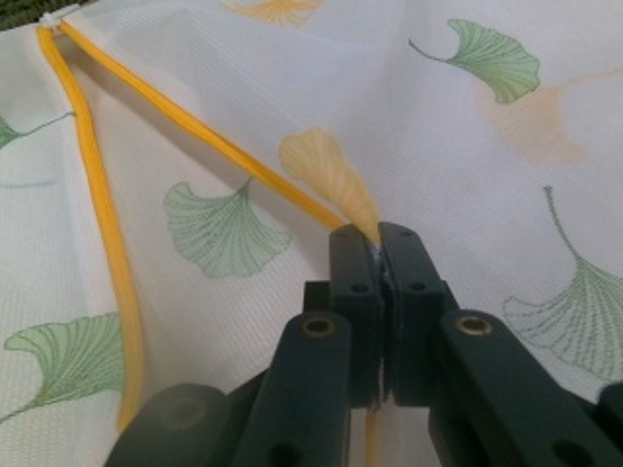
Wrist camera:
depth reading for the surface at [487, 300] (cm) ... 11.8
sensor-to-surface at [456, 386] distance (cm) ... 6.2
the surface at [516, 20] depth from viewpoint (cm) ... 17.5
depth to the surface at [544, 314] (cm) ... 11.4
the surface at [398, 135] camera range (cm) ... 15.2
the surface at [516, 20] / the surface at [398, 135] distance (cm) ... 8.2
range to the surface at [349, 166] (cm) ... 14.2
